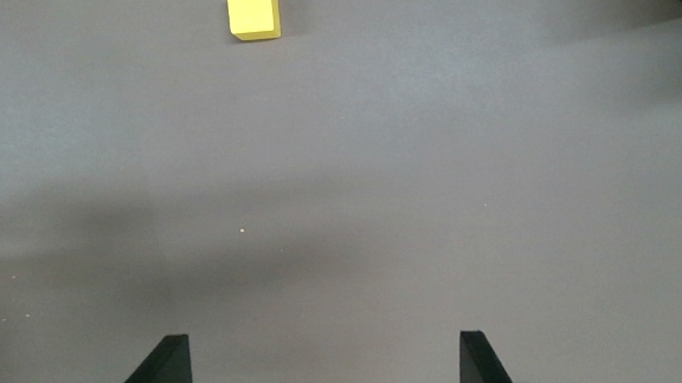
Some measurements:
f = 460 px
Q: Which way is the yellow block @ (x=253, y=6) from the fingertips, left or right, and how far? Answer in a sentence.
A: The lateral shift required before the jaws line up with the yellow block @ (x=253, y=6) is 98mm left.
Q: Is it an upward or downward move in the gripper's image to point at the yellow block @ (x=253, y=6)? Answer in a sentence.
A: In the wrist camera image, pointing straight at the yellow block @ (x=253, y=6) requires the gripper to move up.
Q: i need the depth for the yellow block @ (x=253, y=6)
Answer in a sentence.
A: Relative to the camera, the yellow block @ (x=253, y=6) sits at a depth of 505mm.
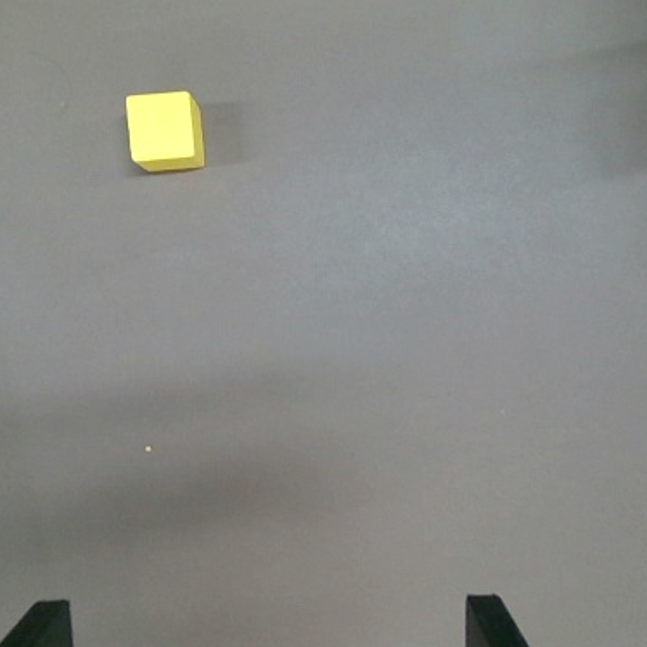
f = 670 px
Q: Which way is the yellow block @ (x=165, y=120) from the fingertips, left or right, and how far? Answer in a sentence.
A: The lateral shift required before the jaws line up with the yellow block @ (x=165, y=120) is 99mm left.
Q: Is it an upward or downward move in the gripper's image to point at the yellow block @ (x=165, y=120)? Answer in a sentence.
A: In the wrist camera image, pointing straight at the yellow block @ (x=165, y=120) requires the gripper to move up.
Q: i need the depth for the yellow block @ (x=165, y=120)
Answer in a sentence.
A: Relative to the camera, the yellow block @ (x=165, y=120) sits at a depth of 506mm.
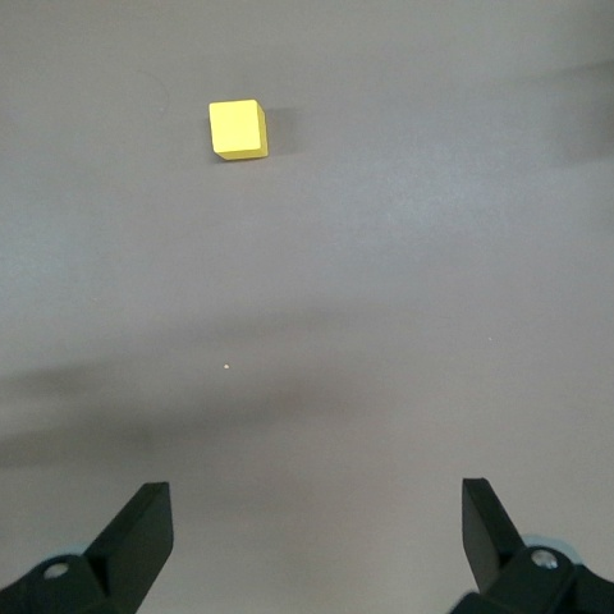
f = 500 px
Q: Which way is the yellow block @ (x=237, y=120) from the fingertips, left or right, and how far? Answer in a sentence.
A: The lateral shift required before the jaws line up with the yellow block @ (x=237, y=120) is 100mm left.
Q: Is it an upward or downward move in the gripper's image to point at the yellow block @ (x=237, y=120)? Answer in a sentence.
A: In the wrist camera image, pointing straight at the yellow block @ (x=237, y=120) requires the gripper to move up.
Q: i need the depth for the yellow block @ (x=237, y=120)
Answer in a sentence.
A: Relative to the camera, the yellow block @ (x=237, y=120) sits at a depth of 501mm.
